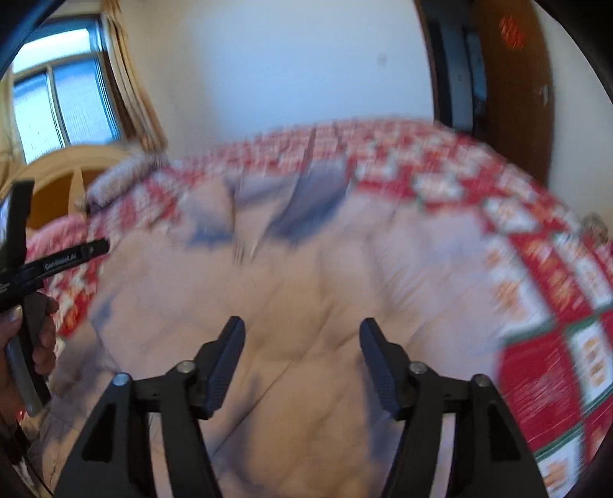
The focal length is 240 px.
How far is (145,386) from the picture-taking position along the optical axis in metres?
0.06

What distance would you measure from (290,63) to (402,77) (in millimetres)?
970

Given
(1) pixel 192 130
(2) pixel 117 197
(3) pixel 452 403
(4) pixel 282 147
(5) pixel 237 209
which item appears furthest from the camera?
(1) pixel 192 130

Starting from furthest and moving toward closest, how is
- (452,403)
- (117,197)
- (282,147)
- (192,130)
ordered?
(192,130) → (117,197) → (282,147) → (452,403)

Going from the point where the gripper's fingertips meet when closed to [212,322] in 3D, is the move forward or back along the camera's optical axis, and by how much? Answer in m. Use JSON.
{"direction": "forward", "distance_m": 0.058}

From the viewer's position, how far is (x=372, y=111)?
1.68 m

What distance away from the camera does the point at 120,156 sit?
121.3 cm

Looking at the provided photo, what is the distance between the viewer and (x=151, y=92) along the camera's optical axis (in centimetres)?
134.9

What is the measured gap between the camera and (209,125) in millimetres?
1817

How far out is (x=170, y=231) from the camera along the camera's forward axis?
351mm

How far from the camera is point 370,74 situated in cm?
145.6

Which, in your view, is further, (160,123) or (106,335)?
(160,123)

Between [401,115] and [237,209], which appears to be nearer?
[237,209]

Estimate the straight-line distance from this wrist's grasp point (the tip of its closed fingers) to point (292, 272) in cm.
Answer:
8.8

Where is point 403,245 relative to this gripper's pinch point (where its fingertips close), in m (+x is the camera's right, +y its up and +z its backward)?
(0.091, 0.051, -0.066)

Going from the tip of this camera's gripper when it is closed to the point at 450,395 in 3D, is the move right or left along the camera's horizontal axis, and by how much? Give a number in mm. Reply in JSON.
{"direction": "right", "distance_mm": 53}

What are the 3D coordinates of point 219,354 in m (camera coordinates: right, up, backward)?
(-0.032, -0.037, -0.083)

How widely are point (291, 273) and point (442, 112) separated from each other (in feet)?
12.85

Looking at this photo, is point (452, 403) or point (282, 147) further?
point (282, 147)

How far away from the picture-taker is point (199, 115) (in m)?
1.75

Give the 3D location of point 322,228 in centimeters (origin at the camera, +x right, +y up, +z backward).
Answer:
(2.6, 3.9, -27.2)

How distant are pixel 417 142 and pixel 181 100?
2.16 m

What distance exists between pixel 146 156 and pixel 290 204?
150.4 centimetres

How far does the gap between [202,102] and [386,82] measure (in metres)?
1.65

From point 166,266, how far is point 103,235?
57.2 centimetres

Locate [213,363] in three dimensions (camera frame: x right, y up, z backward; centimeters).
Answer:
(-3.2, -3.8, -7.7)

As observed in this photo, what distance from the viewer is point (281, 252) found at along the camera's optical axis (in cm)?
25.3
